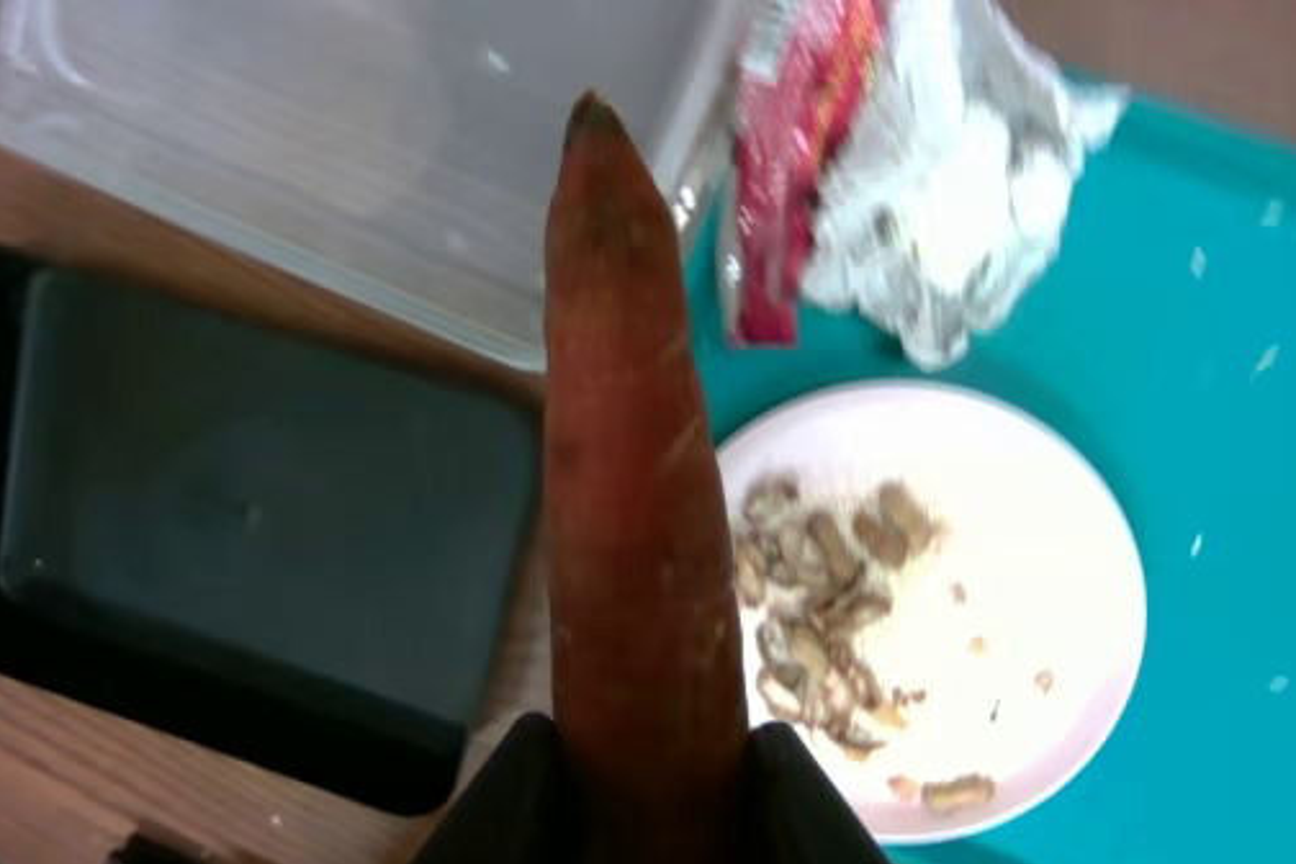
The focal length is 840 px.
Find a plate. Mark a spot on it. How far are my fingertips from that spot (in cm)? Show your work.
Where the fingertips would meet: pixel (646, 760), depth ~ 9.5 cm
Plate: pixel (1027, 582), depth ~ 32.5 cm
Forward = object depth - fingertip depth = 32.5 - 9.5 = 23.0 cm
Right of the fingertips ~ 14.6 cm
Down from the fingertips ~ 1.2 cm
Distance = sqrt(forward**2 + right**2 + down**2) = sqrt(23.0**2 + 14.6**2 + 1.2**2) = 27.3 cm
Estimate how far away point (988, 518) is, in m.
0.32
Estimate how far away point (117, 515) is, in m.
0.39
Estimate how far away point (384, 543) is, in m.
0.37
